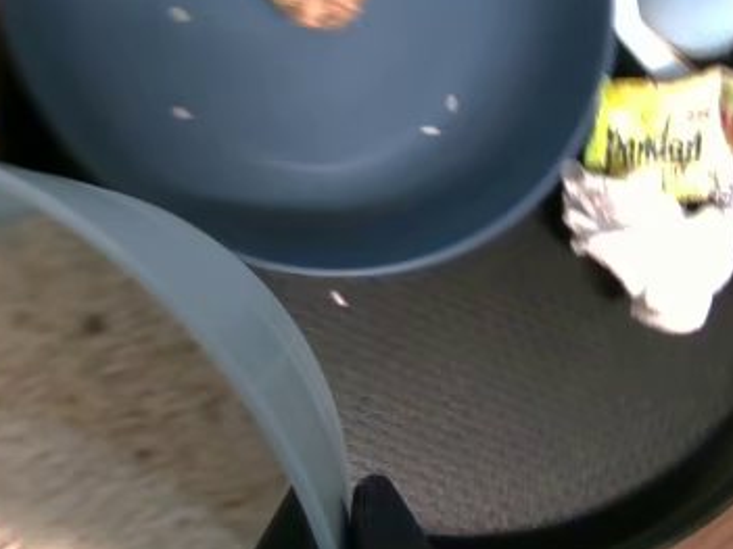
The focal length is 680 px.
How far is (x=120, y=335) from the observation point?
4.88 inches

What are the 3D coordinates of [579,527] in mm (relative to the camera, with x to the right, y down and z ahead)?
(84, 100, 271)

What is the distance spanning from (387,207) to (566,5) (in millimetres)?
100

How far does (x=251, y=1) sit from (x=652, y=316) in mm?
196

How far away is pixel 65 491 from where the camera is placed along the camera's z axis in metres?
0.129

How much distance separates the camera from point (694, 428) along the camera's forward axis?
0.966 ft

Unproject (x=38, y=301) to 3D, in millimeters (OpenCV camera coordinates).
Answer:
(-62, 5, 125)

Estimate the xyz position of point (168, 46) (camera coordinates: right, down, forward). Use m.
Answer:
(-0.071, -0.081, 0.238)

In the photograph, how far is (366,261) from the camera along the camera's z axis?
0.211 metres

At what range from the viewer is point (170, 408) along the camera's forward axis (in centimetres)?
12.5

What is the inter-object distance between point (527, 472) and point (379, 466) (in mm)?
61

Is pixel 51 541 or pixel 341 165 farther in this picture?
pixel 341 165

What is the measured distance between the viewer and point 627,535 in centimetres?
26.8

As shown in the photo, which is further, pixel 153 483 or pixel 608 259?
pixel 608 259

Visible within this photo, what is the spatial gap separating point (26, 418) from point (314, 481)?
2.99 inches

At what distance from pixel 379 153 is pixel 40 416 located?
0.167 meters

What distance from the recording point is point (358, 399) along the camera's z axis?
0.255 metres

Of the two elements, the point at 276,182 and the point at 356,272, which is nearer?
the point at 356,272

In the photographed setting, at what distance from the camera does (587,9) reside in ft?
0.801

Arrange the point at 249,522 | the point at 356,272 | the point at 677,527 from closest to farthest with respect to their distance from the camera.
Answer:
the point at 249,522
the point at 356,272
the point at 677,527

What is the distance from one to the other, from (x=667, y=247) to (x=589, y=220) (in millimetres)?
33

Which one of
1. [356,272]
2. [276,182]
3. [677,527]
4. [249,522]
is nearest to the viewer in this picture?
[249,522]

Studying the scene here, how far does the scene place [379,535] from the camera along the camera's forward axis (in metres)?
0.075
